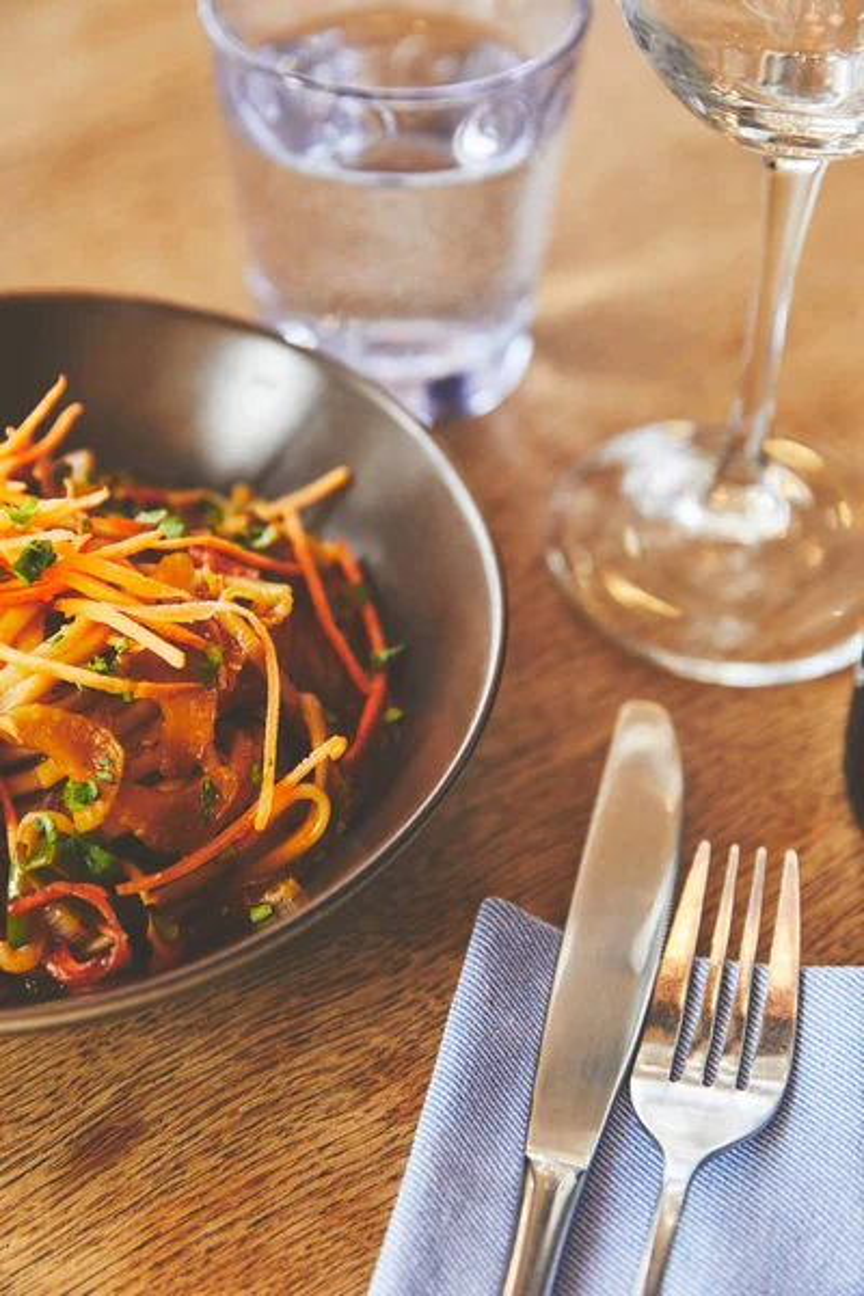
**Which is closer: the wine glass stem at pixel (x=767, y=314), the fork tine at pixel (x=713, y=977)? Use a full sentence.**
Between the wine glass stem at pixel (x=767, y=314) and the fork tine at pixel (x=713, y=977), the one that comes first in depth is the fork tine.

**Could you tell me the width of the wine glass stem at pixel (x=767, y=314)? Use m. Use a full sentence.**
To fit around the wine glass stem at pixel (x=767, y=314), the fingers should spread 0.008 metres.

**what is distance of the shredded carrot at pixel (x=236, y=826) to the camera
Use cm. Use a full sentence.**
The distance from the camera to the shredded carrot at pixel (x=236, y=826) is 45.7 centimetres.

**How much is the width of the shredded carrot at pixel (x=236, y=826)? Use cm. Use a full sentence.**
The width of the shredded carrot at pixel (x=236, y=826) is 0.4 centimetres.

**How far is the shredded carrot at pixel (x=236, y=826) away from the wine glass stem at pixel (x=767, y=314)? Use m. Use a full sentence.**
Going straight from the shredded carrot at pixel (x=236, y=826) to the wine glass stem at pixel (x=767, y=314) covers 0.190 metres.

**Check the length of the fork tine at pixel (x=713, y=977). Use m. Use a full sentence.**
Taking its longest dimension, the fork tine at pixel (x=713, y=977) measures about 0.047 metres.

